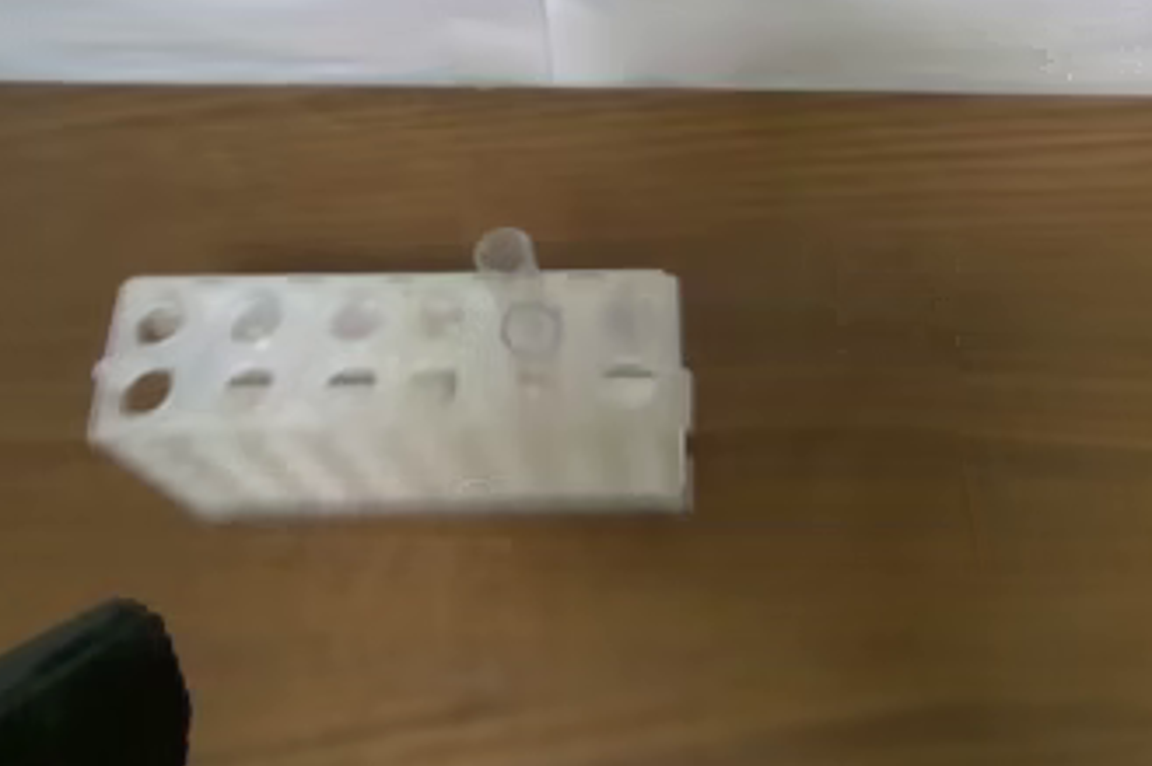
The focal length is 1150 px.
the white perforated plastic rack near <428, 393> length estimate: 18.7 centimeters
